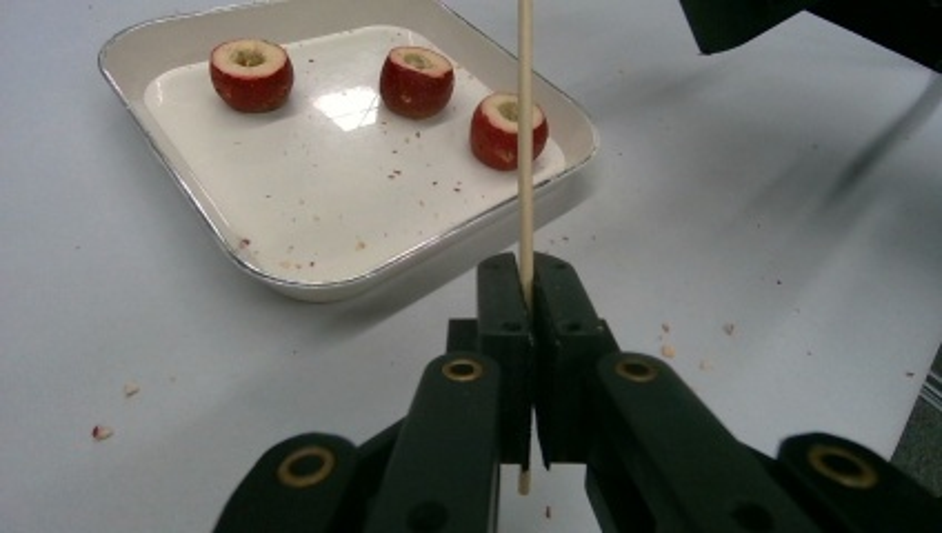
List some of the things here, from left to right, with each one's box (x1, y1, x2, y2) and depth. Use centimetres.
white enamel tray: [100, 0, 598, 302], 17.1 cm
red cored apple: [209, 38, 293, 113], 17.5 cm
red cored apple: [380, 47, 455, 120], 19.0 cm
red cored apple: [469, 93, 549, 171], 18.2 cm

